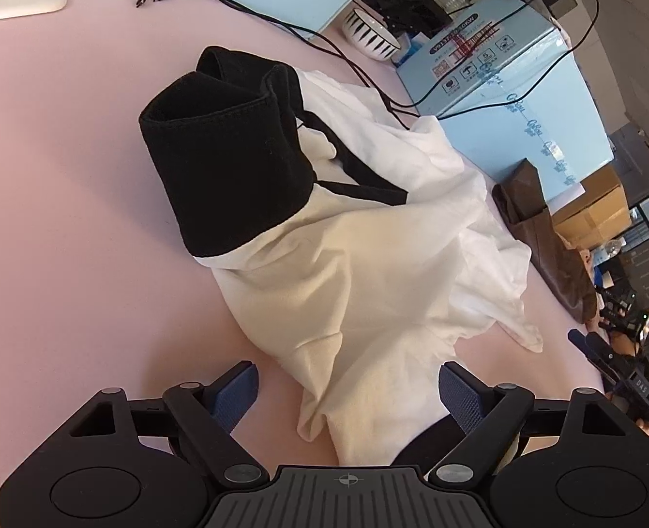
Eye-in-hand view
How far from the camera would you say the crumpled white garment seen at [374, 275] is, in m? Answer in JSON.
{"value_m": 0.235}

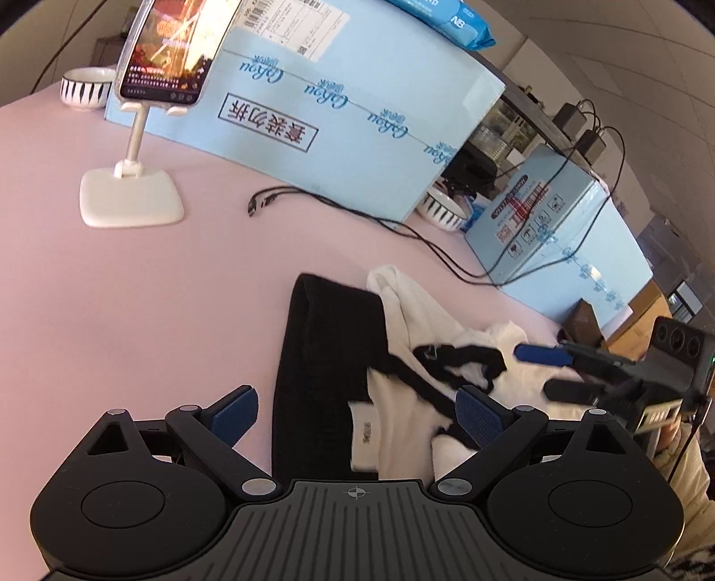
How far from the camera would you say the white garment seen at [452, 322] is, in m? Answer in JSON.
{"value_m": 0.319}

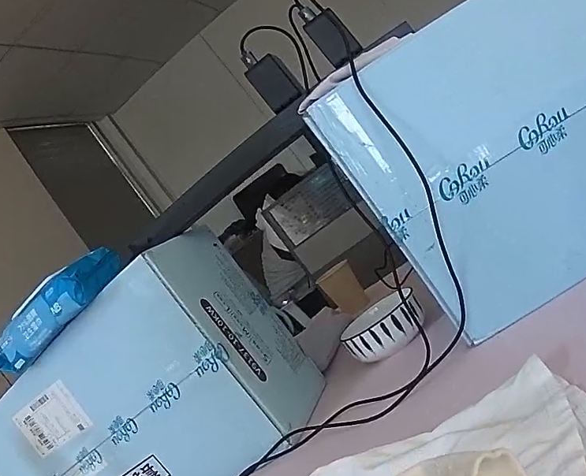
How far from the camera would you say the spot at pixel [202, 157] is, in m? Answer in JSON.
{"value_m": 4.641}

